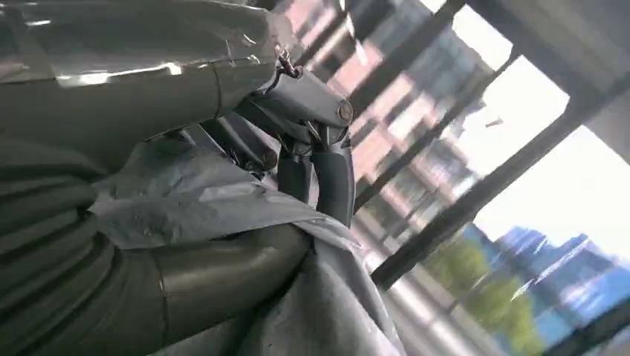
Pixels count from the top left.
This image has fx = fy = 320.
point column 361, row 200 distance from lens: 2.13 m
